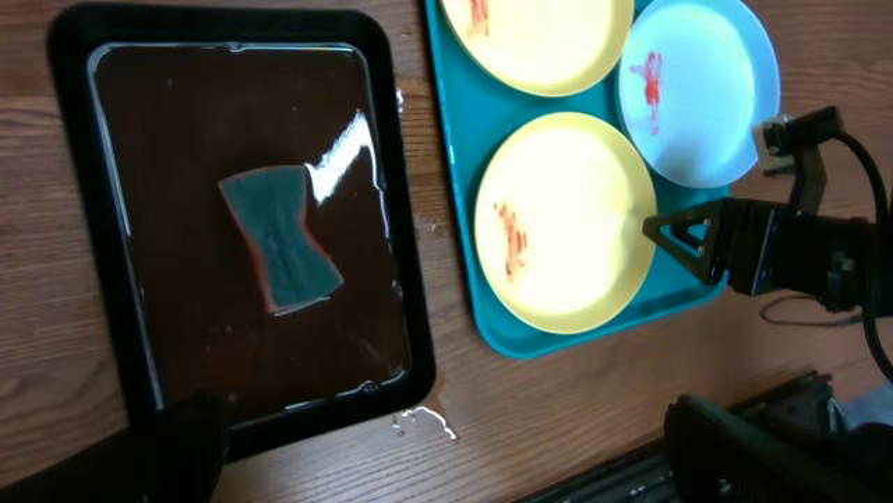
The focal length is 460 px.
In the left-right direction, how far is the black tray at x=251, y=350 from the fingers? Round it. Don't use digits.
Left fourteen centimetres.

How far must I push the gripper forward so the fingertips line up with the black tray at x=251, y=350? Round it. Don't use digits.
Eighteen centimetres.

